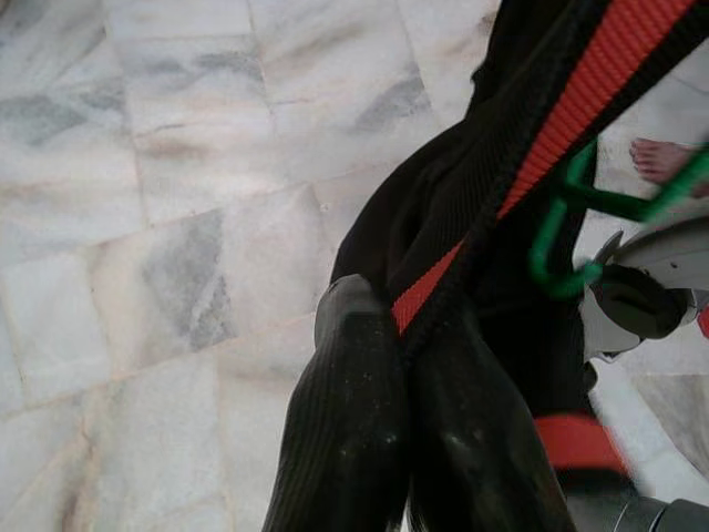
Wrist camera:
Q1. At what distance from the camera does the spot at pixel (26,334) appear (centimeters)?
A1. Somewhere near 74.2 cm.

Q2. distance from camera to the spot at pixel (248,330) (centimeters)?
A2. Depth: 75.5 cm.

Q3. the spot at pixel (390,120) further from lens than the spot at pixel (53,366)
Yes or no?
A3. yes

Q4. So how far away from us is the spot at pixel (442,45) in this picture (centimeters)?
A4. It's roughly 94.6 cm from the lens.

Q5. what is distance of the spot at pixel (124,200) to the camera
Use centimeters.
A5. That's 82.1 cm.

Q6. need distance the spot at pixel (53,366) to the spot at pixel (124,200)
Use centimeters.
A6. Best guess: 31.0 cm.

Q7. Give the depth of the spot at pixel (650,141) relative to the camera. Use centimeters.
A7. Estimated at 88.2 cm.

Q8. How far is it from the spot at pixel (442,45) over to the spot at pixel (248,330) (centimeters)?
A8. About 71.4 cm apart.

